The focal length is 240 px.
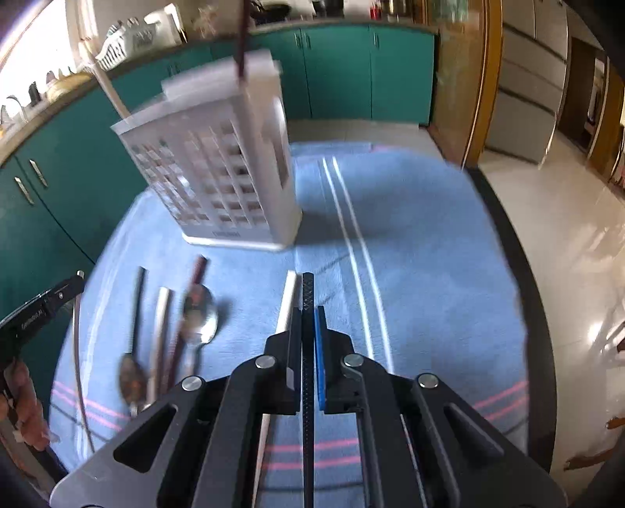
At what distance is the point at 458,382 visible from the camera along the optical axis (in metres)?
0.141

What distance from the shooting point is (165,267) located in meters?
0.244

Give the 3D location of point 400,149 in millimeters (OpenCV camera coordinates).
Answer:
(135, -154, 316)

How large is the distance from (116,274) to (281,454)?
0.290 metres

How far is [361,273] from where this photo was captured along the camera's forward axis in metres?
0.212

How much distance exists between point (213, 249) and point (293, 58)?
1.570 m

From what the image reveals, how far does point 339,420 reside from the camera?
14.0 cm

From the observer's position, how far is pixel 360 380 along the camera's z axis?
0.070 metres

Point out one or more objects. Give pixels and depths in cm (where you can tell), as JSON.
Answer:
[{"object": "black chopstick", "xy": [308, 297]}, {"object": "blue cloth", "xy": [410, 235], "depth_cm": 23.2}, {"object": "spoon", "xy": [201, 317], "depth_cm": 19.1}, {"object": "dark red chopstick", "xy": [195, 281]}]

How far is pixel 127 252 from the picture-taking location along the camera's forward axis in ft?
0.876

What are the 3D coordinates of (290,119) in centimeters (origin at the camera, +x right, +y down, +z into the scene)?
(-14.5, -98.6, 157.4)

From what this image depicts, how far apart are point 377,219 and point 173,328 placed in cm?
23.6

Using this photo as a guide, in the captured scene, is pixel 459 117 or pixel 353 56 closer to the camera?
pixel 459 117

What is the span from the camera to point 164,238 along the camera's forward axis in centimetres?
27.3

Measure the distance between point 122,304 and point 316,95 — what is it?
1669 millimetres

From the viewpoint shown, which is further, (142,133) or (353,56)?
(353,56)

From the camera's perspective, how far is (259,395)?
2.54 inches

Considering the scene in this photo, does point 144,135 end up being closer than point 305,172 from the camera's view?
Yes
